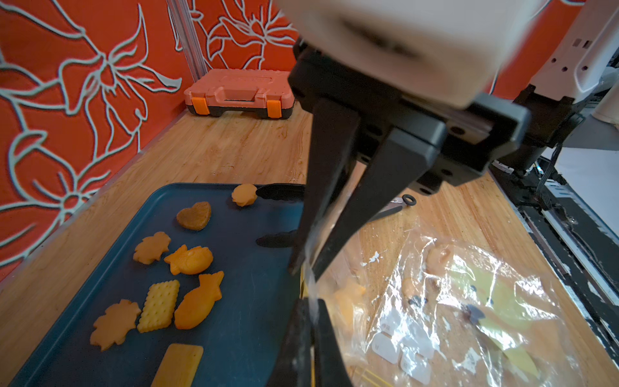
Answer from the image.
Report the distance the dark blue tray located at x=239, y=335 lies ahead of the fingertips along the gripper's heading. 77 mm
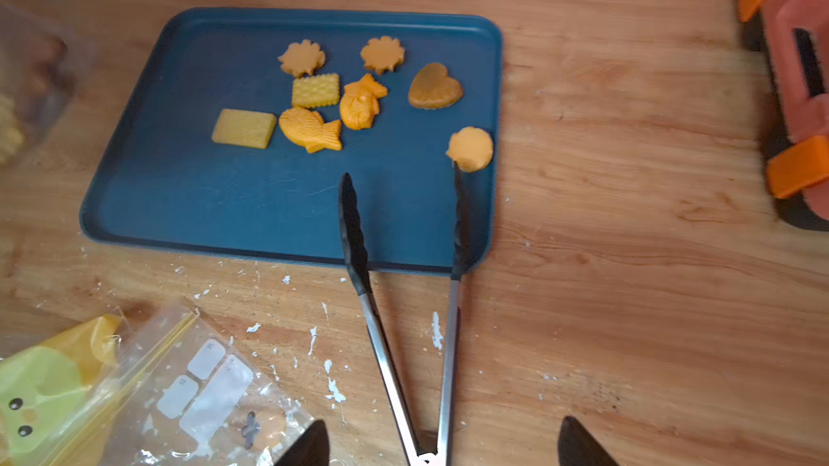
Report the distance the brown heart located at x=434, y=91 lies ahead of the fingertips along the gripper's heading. 283 mm
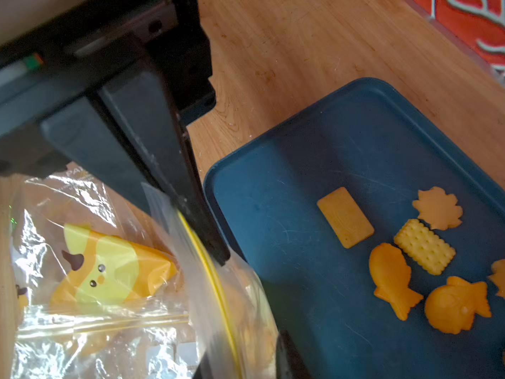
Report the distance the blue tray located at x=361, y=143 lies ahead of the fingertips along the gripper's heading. 230 mm
